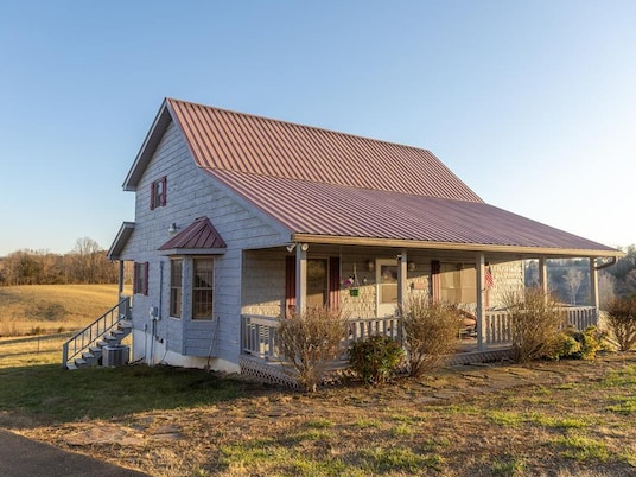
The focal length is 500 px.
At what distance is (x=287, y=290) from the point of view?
12.3 metres

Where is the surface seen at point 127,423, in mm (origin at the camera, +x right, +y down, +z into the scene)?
(-2889, 2795, 7531)

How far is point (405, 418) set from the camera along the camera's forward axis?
23.3ft

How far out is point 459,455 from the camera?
5.47 m

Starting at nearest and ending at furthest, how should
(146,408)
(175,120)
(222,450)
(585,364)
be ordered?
(222,450) → (146,408) → (585,364) → (175,120)

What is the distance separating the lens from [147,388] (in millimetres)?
10524

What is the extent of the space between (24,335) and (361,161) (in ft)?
85.9

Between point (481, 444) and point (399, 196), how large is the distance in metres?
10.9

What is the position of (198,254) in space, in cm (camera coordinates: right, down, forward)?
(-288, 38, 1202)

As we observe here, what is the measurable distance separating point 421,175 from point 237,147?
7386 mm

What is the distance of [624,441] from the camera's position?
578 centimetres

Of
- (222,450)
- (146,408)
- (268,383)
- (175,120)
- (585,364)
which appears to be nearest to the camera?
(222,450)

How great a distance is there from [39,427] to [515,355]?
10270 mm

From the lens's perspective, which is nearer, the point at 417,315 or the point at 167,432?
the point at 167,432

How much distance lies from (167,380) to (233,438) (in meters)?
5.53

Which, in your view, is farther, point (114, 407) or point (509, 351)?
point (509, 351)

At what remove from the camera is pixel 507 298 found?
13488 millimetres

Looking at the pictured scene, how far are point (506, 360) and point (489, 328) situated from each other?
2.76ft

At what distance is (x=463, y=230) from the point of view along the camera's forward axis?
1264 centimetres

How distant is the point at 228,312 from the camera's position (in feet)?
39.0

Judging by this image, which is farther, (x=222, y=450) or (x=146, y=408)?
(x=146, y=408)

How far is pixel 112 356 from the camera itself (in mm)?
15509

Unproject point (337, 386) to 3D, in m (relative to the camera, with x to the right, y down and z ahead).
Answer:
(0.37, 2.81, 9.63)
